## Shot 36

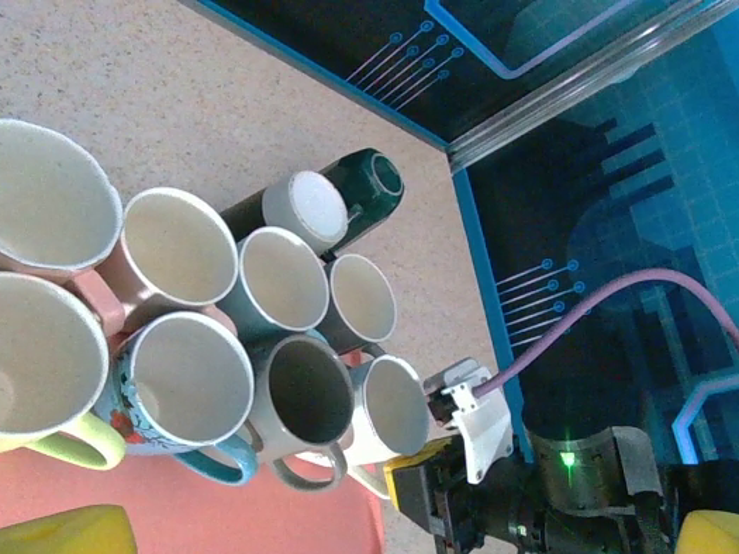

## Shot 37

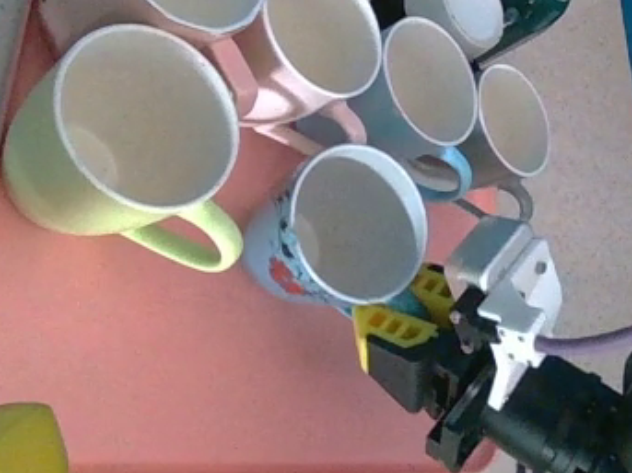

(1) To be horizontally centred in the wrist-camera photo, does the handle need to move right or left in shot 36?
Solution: right
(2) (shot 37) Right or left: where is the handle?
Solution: left
